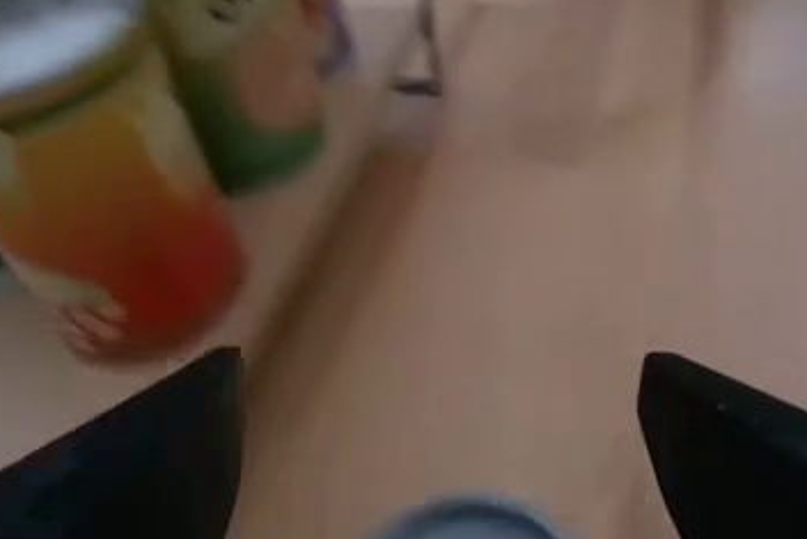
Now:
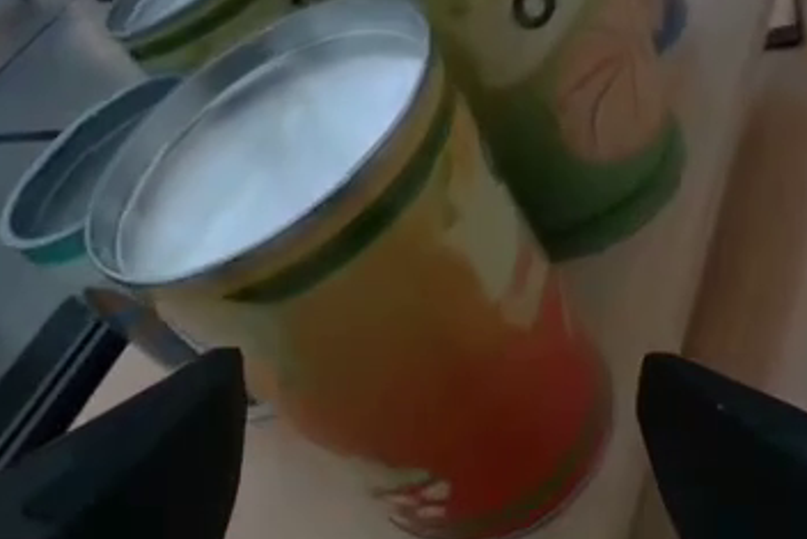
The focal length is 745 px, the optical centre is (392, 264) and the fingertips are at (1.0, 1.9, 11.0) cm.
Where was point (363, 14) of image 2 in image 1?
out of view
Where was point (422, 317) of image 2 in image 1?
[114, 172]
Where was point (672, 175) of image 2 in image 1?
[315, 155]
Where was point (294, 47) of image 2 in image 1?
out of view
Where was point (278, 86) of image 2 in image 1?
[32, 17]
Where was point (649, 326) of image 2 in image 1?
[278, 244]
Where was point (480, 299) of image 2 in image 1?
[152, 166]
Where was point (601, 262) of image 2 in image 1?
[255, 201]
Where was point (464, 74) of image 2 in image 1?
[165, 39]
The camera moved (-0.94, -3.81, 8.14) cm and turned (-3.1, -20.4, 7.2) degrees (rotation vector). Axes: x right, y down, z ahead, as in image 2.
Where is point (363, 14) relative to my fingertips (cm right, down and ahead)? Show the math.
Same point in image 1: out of view, so can't triangulate
Depth by eye ≈ 13.1 cm
Right of the camera = (x − centre x) × depth ÷ focal length = (363 − 392) × 13.1 ÷ 745 = -0.5 cm
Down from the camera = (y − centre y) × depth ÷ focal length = (14 − 264) × 13.1 ÷ 745 = -4.4 cm
Offset = (right, down, depth) − fingertips = (-0.5, -4.4, 13.1) − (1.0, 1.9, 11.0) = (-1.5, -6.3, 2.1) cm
Between the fingers? no
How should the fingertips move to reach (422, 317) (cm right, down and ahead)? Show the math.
Same point in image 1: (114, 172)
Lens distortion: small
Without the rotation = (114, 172) rotated by (3.1, 20.4, -7.2) degrees = (379, 155)
Parallax in y = 155 − 317 = -162 px
Pixels from centre = 155 − 264 = -109 px
Depth = (focal length × move down − pixels from centre × move ahead) ÷ parallax = (745 × (-3.81) − (-109) × 8.14) ÷ (-162) = (-2838.45 − (-887.26)) ÷ (-162) = -1951.19 ÷ (-162) = 12.0 cm
Right of the camera = (x − centre x) × depth ÷ focal length = (422 − 392) × 12.0 ÷ 745 = 0.5 cm
Down from the camera = (y − centre y) × depth ÷ focal length = (317 − 264) × 12.0 ÷ 745 = 0.9 cm
Offset = (right, down, depth) − fingertips = (0.5, 0.9, 12.0) − (1.0, 1.9, 11.0) = (-0.5, -1.0, 1.0) cm
Between the fingers? maybe
